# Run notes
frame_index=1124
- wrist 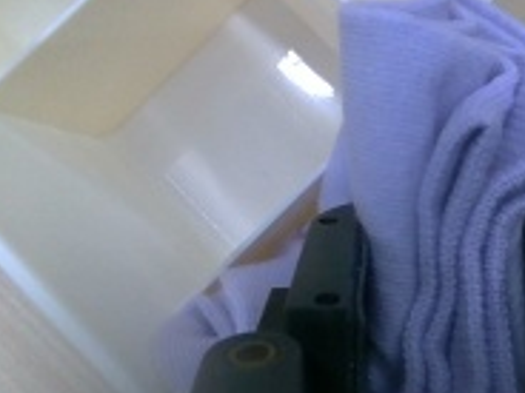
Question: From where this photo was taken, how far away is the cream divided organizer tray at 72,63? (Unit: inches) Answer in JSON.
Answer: {"result_in": 5.6}

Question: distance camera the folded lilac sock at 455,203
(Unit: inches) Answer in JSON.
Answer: {"result_in": 3.5}

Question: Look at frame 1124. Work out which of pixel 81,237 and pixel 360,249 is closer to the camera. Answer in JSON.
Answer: {"result": "pixel 360,249"}

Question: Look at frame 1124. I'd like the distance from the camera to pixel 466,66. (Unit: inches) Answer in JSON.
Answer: {"result_in": 3.5}

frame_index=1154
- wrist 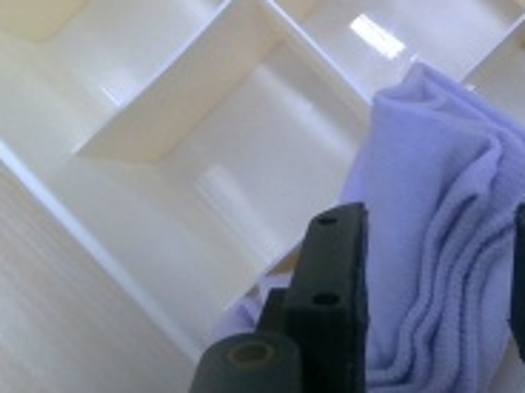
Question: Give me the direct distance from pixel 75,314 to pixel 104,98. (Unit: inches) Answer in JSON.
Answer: {"result_in": 2.9}

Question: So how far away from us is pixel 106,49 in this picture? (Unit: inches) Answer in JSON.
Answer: {"result_in": 8.8}

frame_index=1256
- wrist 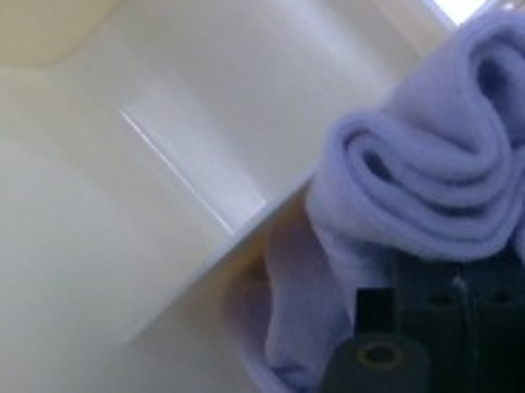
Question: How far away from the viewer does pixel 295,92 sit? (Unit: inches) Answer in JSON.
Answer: {"result_in": 5.2}

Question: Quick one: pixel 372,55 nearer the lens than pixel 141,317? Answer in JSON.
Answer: {"result": false}

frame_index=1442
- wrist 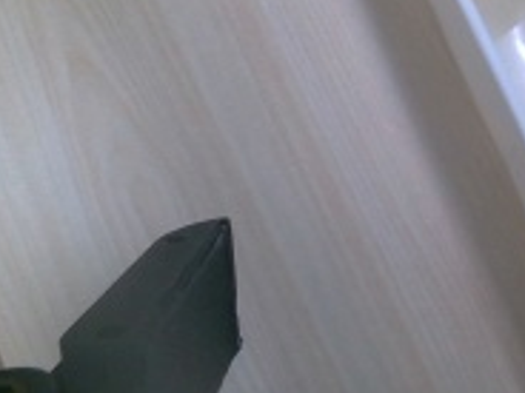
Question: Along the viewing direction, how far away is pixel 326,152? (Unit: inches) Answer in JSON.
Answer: {"result_in": 8.4}

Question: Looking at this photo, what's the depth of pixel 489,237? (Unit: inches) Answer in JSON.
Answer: {"result_in": 7.7}

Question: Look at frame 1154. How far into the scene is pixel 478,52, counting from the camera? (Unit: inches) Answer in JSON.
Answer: {"result_in": 7.6}

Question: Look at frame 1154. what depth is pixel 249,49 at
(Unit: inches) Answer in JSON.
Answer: {"result_in": 7.8}

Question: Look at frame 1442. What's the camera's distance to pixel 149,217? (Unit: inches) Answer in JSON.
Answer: {"result_in": 9.1}

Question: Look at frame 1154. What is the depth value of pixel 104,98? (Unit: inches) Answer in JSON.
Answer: {"result_in": 8.8}

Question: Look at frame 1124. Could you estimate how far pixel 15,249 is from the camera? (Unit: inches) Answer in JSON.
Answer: {"result_in": 3.8}

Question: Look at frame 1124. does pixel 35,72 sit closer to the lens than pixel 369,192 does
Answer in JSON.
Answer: {"result": false}

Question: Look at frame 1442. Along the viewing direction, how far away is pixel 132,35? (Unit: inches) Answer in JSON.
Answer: {"result_in": 9.4}

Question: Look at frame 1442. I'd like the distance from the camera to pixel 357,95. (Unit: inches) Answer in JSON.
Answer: {"result_in": 8.4}

